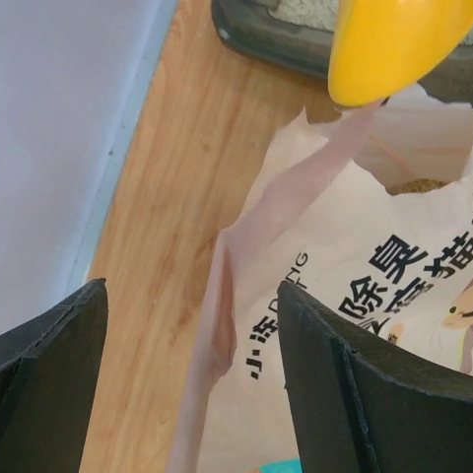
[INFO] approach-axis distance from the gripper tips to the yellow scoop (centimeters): 5.9
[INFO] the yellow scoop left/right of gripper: right
